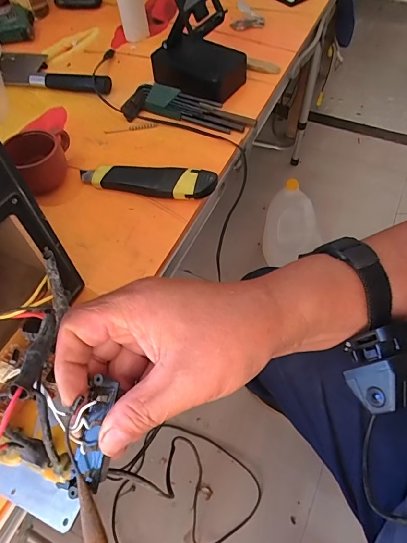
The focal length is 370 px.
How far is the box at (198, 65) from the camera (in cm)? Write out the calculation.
Opposite edges: (152, 53), (243, 85)
True size ≈ 13.6 cm
Apparent size = √((243 - 152)² + (85 - 53)²) = 96 px
Distance = focal length × true size / apparent size = 370 × 13.6 / 96 = 52.4 cm
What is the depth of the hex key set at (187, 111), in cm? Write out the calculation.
Opposite edges: (121, 106), (254, 123)
True size ≈ 17.8 cm
Apparent size = √((254 - 121)² + (123 - 106)²) = 134 px
Distance = focal length × true size / apparent size = 370 × 17.8 / 134 = 49.1 cm
